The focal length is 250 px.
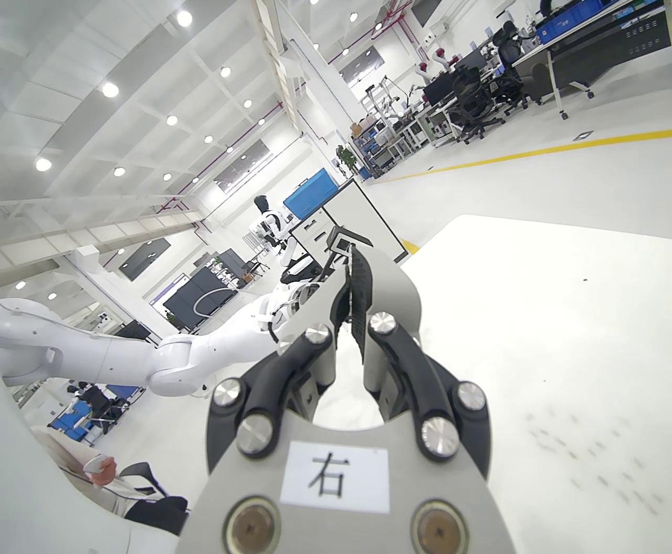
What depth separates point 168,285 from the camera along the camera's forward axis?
19.466ft

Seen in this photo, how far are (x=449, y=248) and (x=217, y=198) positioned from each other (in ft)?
22.438

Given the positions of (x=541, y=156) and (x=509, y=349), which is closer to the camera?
(x=509, y=349)

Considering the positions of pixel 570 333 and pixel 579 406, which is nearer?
pixel 579 406

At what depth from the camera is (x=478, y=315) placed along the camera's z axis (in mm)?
404

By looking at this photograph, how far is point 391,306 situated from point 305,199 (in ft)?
6.717

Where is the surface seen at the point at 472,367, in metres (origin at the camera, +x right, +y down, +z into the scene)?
(0.179, 0.140, 0.346)

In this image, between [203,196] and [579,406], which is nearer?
[579,406]

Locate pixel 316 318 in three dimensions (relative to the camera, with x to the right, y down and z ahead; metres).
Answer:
(-0.010, 0.020, 0.097)

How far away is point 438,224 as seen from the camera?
2.576 metres

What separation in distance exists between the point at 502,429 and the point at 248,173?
7002mm

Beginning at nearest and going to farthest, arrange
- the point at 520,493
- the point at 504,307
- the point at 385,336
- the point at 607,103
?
the point at 385,336, the point at 520,493, the point at 504,307, the point at 607,103

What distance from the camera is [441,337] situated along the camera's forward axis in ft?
1.396

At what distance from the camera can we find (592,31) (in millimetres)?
1868

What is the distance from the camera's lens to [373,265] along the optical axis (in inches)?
4.11

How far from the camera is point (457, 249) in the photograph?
58.4 cm

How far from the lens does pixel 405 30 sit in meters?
5.916

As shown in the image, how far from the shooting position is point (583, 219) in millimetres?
1351

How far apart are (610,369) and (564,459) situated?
0.102 meters

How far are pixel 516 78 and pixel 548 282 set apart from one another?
4.664 metres

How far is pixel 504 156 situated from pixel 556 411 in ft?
10.591

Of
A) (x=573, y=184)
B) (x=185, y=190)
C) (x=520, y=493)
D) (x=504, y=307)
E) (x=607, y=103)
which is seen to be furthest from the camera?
(x=185, y=190)

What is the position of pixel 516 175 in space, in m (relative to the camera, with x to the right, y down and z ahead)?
(1.557, -0.818, 2.223)
